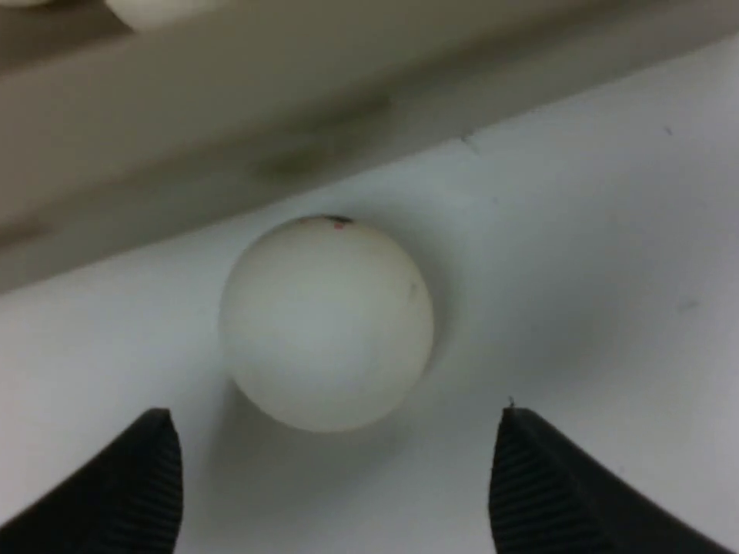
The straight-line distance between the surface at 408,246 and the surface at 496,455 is 6 centimetres.
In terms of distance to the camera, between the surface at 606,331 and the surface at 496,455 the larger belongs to the surface at 606,331.
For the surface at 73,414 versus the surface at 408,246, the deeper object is the surface at 408,246.
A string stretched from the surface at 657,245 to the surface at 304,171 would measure 9 centimetres.
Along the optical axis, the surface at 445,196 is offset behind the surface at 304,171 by 3 centimetres.
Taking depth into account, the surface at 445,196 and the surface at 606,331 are 5 centimetres apart.
